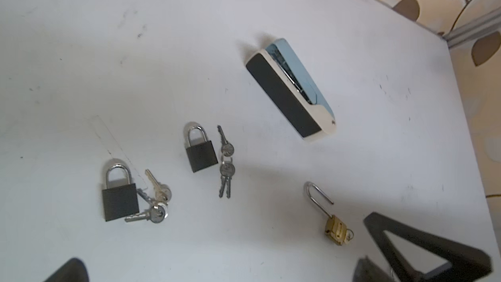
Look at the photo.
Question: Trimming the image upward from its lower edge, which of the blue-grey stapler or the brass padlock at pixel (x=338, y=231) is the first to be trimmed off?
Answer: the brass padlock

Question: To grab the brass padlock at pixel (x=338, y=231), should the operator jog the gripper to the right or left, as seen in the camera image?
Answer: right

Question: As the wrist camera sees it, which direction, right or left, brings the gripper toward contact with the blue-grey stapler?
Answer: right

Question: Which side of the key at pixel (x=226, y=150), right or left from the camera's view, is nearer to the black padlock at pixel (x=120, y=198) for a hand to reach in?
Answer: left

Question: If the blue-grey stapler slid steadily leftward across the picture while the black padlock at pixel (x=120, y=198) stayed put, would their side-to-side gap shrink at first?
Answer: yes

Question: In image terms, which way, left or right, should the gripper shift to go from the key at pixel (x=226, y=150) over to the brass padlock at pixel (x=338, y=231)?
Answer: right

